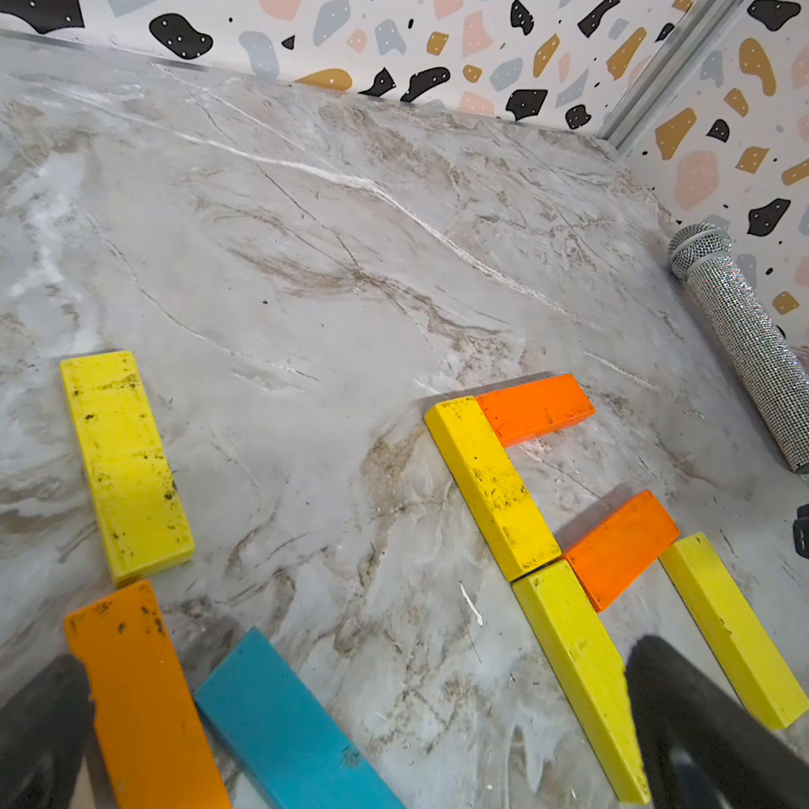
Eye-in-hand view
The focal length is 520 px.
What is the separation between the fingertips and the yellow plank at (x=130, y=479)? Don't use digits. Thirteen centimetres
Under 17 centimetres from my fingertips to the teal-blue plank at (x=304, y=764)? Yes
